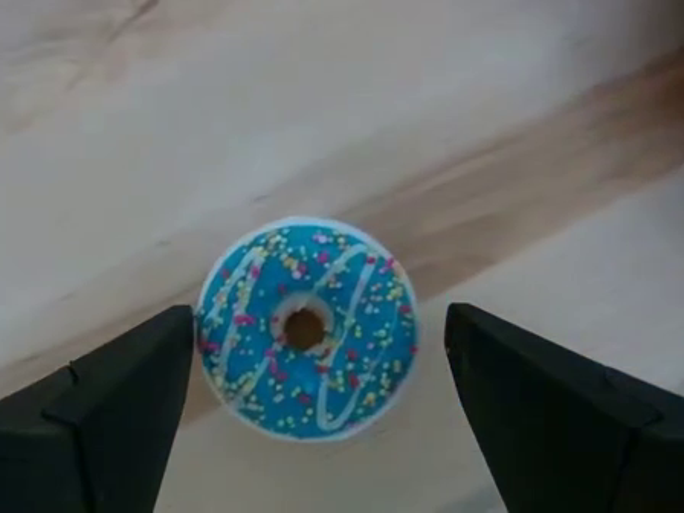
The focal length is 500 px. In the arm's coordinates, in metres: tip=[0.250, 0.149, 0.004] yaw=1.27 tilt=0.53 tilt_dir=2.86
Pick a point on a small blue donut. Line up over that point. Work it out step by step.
Small blue donut: pixel (306, 330)
Where the gripper would land: (324, 330)
Gap right in the picture ≈ -0.004 m
Gap up in the picture ≈ 0.000 m
Picture right, in the arm's axes = (cos(yaw), sin(yaw)) = (cos(1.27), sin(1.27)) = (0.296, 0.955)
Picture up, in the arm's axes = (-sin(yaw), cos(yaw)) = (-0.955, 0.296)
Move = gap right × picture right + gap up × picture up = -0.004 × (0.296, 0.955) + 0.000 × (-0.955, 0.296) = (-0.001, -0.004) m
Target = tip + move = (0.250, 0.149) + (-0.001, -0.004) = (0.249, 0.145) m
Length of the move = √((-0.001)² + (-0.004)²) = 0.004 m
Already lined up (within 0.02 m)? 0.004 < 0.02, so yes
